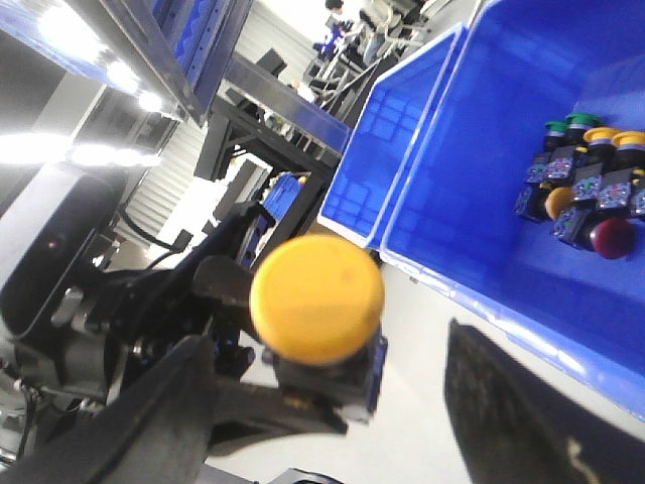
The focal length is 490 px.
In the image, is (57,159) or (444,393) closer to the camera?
(444,393)

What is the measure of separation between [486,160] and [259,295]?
1.721ft

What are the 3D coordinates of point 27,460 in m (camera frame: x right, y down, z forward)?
(-0.039, 0.031, 0.067)

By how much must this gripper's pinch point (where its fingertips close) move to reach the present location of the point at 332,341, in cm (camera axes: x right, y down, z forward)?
(0.0, -0.3, 1.4)

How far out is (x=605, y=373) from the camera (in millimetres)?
239

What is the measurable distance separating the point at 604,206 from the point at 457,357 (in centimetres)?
44.0

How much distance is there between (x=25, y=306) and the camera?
19.0 cm

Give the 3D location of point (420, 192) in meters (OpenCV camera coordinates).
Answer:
(0.122, -0.046, 0.596)

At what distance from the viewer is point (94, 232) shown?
219 millimetres

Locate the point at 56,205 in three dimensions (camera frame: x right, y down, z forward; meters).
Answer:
(-0.104, -0.010, 0.197)

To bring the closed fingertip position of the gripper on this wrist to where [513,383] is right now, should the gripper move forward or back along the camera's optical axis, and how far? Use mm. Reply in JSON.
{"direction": "back", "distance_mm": 31}

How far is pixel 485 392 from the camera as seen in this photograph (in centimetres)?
9.1

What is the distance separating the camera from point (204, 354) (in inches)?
4.13

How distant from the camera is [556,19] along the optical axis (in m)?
0.54

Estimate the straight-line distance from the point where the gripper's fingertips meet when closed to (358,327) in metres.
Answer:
0.02

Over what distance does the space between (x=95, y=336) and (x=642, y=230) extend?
459 millimetres

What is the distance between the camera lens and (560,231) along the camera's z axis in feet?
1.68

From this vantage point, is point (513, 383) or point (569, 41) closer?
point (513, 383)

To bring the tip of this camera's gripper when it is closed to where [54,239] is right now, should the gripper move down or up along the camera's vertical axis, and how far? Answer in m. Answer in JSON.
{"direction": "up", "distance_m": 0.028}

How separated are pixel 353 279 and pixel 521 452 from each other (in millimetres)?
69

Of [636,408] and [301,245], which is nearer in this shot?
[301,245]

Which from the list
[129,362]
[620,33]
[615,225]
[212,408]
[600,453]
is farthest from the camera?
[620,33]

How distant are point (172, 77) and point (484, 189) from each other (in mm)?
385

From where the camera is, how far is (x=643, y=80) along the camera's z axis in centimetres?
52.3

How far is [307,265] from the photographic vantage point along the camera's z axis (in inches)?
5.67

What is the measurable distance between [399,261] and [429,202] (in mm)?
109

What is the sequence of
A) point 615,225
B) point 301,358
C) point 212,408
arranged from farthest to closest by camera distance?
point 615,225, point 301,358, point 212,408
